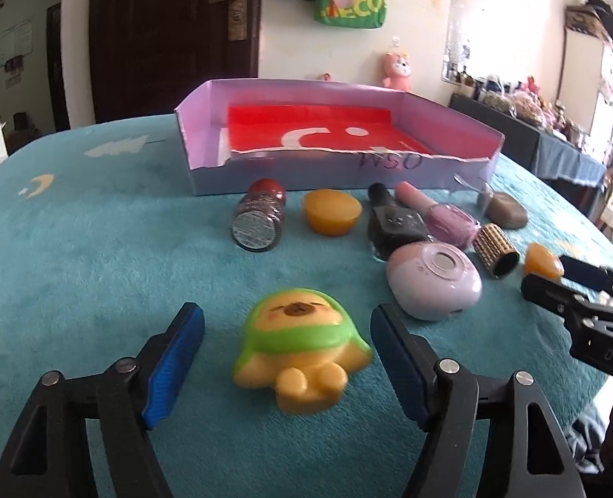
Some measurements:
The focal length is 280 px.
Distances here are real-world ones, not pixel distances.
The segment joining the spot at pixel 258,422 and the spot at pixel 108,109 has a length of one hundred thirty-nine centimetres.
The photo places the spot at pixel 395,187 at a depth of twenty-four centimetres.
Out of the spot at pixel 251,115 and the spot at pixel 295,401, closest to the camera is the spot at pixel 295,401.
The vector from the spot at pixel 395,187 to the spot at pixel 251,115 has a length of twenty-three centimetres.
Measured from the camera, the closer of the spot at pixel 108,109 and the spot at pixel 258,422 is the spot at pixel 258,422.
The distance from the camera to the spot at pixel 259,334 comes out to nine centimetres.
